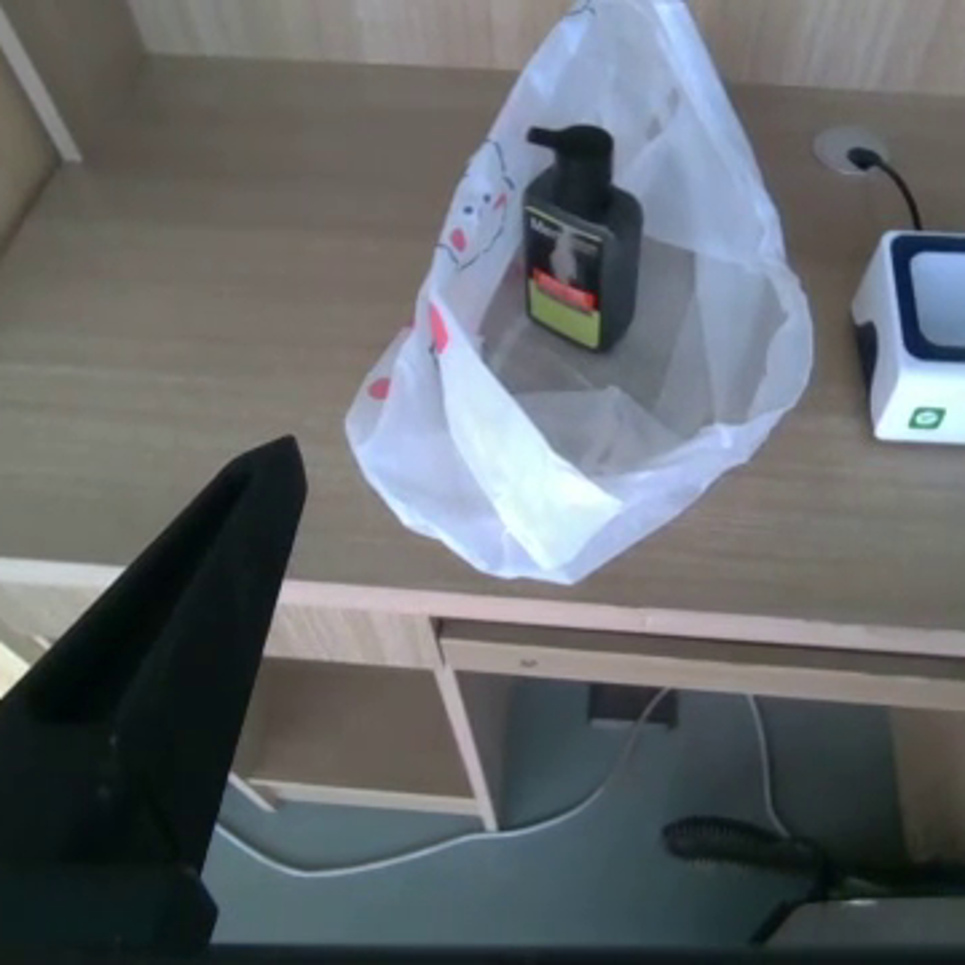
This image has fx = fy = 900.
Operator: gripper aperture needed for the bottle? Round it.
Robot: 6 centimeters
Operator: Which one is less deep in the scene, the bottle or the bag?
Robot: the bag
